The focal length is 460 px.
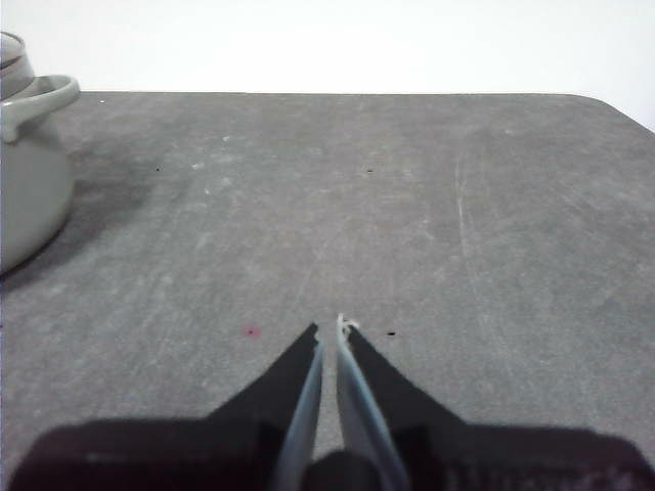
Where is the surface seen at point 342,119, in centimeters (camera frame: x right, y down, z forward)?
(0.9, -17.0, 62.9)

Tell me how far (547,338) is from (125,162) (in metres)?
0.447

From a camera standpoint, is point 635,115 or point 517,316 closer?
point 517,316

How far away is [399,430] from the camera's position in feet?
0.226

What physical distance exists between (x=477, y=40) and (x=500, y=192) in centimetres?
33.6

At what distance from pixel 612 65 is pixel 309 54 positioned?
17.80 inches

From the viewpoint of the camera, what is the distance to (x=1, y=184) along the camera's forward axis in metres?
0.302

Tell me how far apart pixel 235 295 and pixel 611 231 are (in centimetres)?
31.6

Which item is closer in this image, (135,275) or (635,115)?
(135,275)

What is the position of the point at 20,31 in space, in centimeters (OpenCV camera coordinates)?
(-45.8, -31.1, 66.9)

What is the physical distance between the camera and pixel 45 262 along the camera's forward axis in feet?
1.158

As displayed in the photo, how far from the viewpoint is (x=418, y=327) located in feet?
0.979

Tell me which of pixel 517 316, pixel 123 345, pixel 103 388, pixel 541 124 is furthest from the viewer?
pixel 541 124

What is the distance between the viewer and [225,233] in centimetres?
38.9

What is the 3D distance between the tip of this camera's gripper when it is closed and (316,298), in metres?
0.189

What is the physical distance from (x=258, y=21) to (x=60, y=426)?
592 millimetres

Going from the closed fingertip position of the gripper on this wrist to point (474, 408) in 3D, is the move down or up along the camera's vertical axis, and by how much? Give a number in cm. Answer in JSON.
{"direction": "down", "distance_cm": 6.3}

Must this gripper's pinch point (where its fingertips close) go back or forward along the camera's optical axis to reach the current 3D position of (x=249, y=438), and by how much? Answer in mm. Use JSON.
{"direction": "back", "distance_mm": 79}

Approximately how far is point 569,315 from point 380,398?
0.875ft

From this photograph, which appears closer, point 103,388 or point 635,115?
point 103,388

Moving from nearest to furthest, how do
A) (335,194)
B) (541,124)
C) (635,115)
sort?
(335,194), (541,124), (635,115)

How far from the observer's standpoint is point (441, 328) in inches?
11.71

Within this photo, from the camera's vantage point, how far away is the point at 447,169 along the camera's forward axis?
49.6 cm

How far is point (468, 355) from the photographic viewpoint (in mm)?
279

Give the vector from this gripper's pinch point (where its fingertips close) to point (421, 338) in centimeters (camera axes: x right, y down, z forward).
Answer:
(5.4, 3.4, 15.8)

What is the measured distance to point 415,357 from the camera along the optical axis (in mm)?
278

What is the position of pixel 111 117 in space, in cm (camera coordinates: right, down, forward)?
(-30.3, -17.1, 62.5)
